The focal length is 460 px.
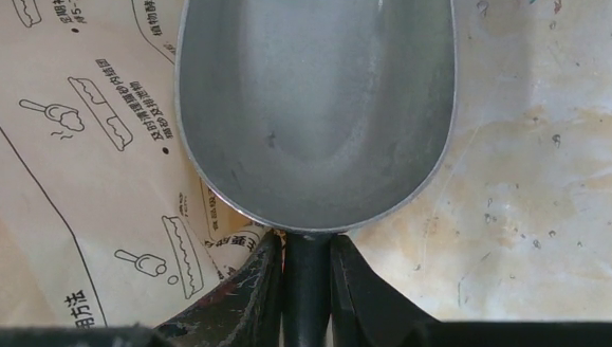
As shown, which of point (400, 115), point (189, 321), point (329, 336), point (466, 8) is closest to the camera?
point (189, 321)

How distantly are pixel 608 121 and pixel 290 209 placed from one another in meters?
0.116

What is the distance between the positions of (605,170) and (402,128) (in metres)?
0.080

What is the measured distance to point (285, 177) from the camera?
14.7cm

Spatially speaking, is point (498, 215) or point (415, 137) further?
point (498, 215)

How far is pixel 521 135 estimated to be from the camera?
6.82 inches

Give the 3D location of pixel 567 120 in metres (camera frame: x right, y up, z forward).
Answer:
(0.095, 0.019, 0.163)

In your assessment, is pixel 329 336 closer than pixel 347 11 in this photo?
Yes

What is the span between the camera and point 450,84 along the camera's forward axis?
134 mm

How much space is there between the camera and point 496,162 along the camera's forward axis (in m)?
0.181

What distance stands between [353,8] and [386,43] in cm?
1.7

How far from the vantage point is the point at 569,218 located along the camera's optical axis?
0.557 feet

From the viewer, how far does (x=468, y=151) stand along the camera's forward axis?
18.7 cm

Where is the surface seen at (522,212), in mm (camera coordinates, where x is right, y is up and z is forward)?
(87, -15, 179)

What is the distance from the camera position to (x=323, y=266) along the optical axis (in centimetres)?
12.6

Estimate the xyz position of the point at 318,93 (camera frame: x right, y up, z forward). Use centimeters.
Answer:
(0.5, 2.7, 15.7)

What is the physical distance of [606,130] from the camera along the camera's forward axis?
15.6 centimetres

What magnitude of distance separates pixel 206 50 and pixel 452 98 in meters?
0.079

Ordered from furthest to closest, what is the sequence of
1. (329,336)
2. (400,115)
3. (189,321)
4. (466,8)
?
(466,8) → (400,115) → (329,336) → (189,321)

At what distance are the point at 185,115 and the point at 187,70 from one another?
1.5cm

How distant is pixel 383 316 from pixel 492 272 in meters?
0.132

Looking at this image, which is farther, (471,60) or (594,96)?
(471,60)

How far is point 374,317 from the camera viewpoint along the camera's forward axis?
0.079 metres
